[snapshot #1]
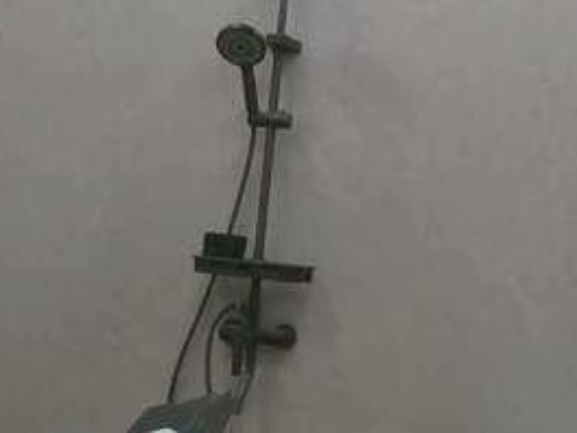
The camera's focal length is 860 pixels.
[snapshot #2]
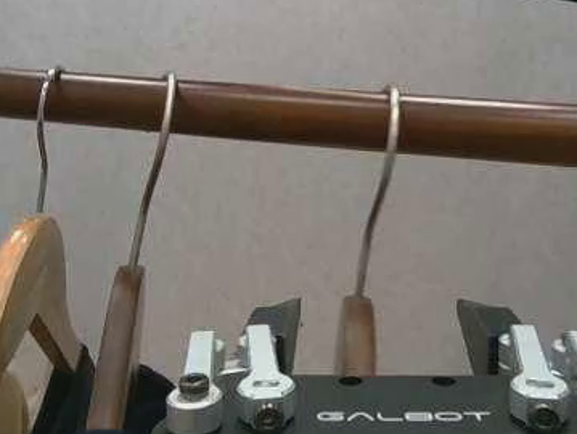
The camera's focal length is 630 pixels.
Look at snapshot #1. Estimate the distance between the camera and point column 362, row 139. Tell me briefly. That's 212 centimeters.
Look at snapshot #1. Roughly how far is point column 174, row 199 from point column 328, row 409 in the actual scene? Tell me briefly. Looks like 67 centimeters.
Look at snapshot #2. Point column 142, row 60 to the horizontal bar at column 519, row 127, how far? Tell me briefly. Roughly 177 centimeters.
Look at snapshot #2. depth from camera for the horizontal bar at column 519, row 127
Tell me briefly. Around 24 centimeters.
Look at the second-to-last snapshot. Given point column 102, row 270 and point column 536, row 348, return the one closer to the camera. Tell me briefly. Point column 536, row 348 is nearer.
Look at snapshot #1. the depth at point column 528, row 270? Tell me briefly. Point column 528, row 270 sits about 198 centimeters away.
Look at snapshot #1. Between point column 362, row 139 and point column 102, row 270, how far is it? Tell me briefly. Around 77 centimeters, point to point.
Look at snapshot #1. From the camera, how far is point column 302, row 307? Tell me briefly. Approximately 215 centimeters.
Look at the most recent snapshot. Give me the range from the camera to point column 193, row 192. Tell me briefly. Point column 193, row 192 sits about 189 centimeters away.
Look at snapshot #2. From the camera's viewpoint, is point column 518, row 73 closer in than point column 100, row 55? Yes.
